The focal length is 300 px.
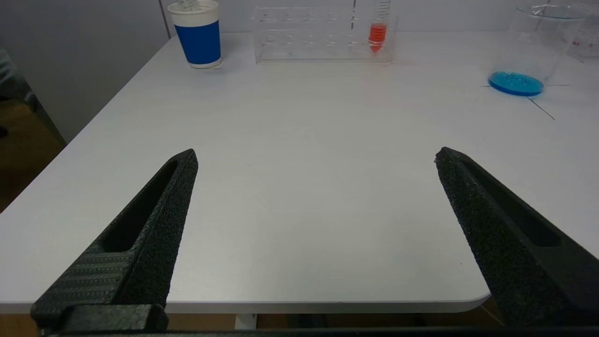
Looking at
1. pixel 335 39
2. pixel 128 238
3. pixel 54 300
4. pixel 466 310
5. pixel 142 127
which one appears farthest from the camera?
pixel 335 39

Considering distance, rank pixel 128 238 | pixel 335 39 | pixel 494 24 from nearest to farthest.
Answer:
pixel 128 238 → pixel 335 39 → pixel 494 24

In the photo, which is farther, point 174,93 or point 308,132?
point 174,93

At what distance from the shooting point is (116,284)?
0.066 metres

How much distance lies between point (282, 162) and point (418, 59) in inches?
14.28

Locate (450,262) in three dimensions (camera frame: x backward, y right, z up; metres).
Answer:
(-0.235, 0.121, -0.075)

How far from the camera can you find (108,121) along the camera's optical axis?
0.398 m

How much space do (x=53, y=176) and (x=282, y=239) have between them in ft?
0.854

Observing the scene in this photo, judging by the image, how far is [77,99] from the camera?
33.67 inches

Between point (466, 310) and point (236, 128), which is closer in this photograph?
point (466, 310)

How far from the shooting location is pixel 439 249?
0.243 meters

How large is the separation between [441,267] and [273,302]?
0.131 metres

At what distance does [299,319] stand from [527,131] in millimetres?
343

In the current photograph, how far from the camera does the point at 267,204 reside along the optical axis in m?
0.282

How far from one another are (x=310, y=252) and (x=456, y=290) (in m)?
0.111

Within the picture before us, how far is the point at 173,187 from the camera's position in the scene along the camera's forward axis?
3.86 inches

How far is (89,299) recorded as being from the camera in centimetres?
6.3

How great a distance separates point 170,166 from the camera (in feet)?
0.348

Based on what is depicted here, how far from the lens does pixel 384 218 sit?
268 millimetres

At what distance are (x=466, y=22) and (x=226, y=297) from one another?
724 millimetres

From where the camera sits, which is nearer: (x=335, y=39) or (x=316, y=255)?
(x=316, y=255)

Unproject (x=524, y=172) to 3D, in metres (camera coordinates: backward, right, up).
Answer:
(-0.306, 0.234, -0.006)

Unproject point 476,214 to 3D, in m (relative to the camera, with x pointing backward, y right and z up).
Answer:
(-0.095, 0.057, -0.015)
